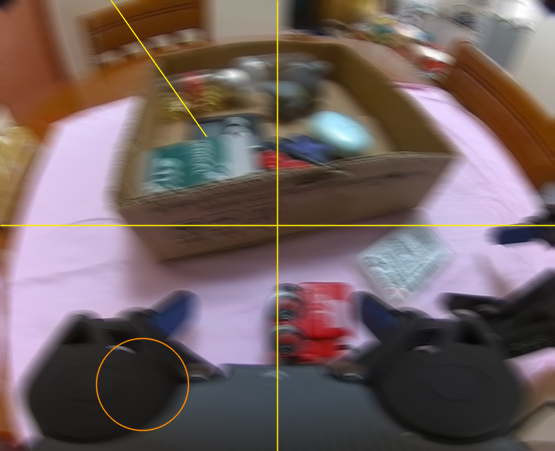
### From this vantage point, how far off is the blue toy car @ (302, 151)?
19.5cm

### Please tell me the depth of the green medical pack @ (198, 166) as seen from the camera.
16.5cm

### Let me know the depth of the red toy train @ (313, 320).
14.5cm

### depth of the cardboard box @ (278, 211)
16.4cm

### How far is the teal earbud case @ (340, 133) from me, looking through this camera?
21.8cm

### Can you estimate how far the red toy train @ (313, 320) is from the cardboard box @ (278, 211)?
7.1cm

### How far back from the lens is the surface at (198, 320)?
16.9cm

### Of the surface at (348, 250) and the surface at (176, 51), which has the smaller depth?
The surface at (348, 250)

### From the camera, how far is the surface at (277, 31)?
159.5cm

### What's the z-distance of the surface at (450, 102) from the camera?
36.7cm

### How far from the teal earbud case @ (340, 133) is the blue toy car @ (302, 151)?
5.2cm

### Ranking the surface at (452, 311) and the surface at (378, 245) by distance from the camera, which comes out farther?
The surface at (378, 245)

